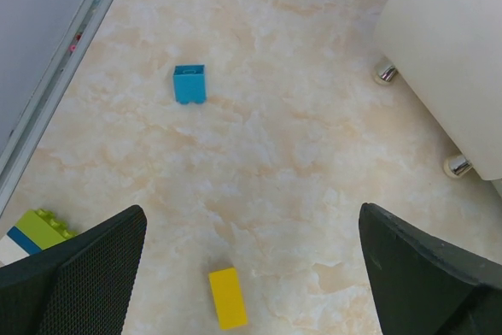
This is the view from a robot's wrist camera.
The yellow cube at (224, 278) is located 20.2 centimeters from the end effector's fingertips.
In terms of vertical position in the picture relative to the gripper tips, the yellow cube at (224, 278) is further down.
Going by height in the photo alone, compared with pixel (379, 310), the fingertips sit higher.
